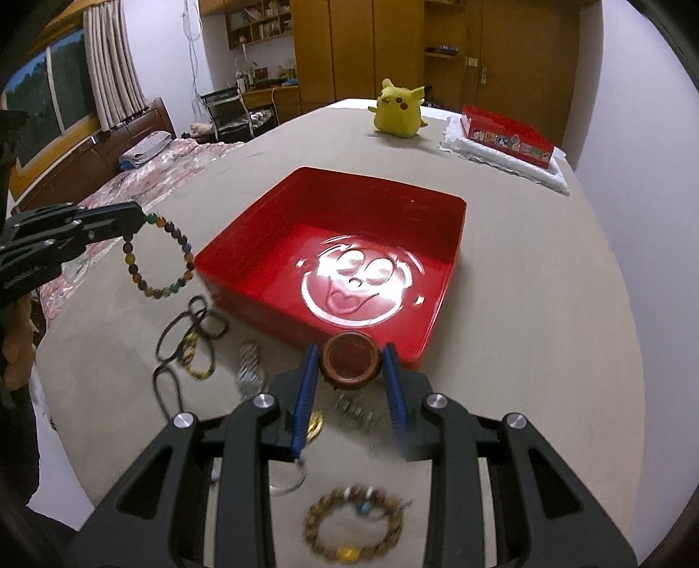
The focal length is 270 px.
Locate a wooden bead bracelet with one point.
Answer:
(354, 520)

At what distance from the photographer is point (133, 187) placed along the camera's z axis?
4.467 ft

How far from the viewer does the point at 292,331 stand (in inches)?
8.95

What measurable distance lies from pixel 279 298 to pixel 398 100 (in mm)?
563

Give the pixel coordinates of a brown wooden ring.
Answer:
(350,362)

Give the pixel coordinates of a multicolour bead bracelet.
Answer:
(160, 262)

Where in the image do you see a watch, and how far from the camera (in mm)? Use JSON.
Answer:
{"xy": [250, 371], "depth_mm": 235}

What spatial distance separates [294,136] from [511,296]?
2.242 feet

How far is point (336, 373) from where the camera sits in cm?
11.1

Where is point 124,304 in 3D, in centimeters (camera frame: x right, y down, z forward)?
(-34.6, 2.8, 30.0)

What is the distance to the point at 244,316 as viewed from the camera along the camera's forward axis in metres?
0.265

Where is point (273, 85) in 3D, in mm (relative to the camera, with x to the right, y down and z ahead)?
(-818, -2119, 2152)

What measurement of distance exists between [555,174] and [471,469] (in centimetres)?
73.8

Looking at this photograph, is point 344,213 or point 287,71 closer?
point 344,213

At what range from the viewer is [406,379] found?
0.094 metres

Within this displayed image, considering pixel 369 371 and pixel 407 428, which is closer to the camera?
pixel 407 428

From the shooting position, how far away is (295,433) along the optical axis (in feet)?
0.230

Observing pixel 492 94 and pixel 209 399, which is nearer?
pixel 209 399

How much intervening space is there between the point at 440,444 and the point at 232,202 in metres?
0.497

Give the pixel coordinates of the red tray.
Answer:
(454, 227)

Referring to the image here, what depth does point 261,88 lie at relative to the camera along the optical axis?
212.1cm

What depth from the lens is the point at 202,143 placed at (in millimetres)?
2047
